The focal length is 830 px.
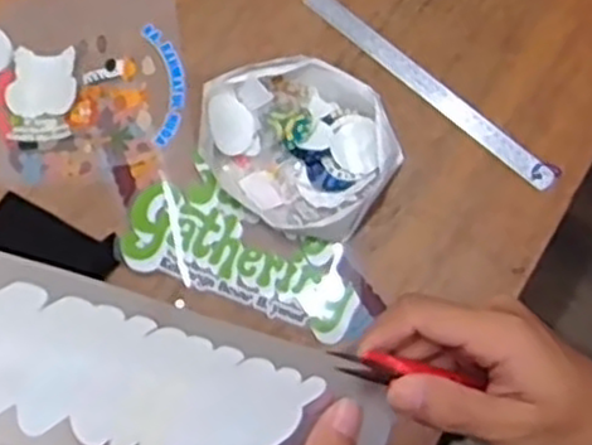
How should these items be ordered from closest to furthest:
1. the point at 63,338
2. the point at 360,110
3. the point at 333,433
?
the point at 63,338 → the point at 333,433 → the point at 360,110

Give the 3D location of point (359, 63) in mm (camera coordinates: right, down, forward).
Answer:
(69, -172, 890)

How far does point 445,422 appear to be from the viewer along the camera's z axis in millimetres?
349

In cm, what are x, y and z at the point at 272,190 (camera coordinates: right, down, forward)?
(-2.2, -3.2, 84.8)

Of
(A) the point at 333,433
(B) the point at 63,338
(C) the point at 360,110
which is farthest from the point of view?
(C) the point at 360,110

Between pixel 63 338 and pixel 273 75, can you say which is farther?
pixel 273 75

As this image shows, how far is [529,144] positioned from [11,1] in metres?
0.581

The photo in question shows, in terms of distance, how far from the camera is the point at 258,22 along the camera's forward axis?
2.988 feet

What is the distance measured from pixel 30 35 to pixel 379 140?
1.297 ft

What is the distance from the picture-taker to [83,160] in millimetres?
881

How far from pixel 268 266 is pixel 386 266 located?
4.55 inches

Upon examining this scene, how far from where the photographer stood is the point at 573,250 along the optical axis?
1.661 m

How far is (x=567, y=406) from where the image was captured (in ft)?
1.178

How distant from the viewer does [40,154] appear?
2.913 ft

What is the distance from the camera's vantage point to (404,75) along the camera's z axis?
0.886 m

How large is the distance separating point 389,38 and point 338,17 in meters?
0.063

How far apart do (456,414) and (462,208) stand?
51.6 centimetres

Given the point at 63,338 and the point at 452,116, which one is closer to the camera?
the point at 63,338

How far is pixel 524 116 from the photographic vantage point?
0.865 meters

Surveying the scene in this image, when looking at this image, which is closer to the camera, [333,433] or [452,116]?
[333,433]

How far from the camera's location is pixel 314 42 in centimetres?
90.1

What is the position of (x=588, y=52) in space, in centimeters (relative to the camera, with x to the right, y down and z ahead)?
(32.2, -18.6, 87.4)

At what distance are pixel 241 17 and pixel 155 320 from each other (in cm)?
64.8
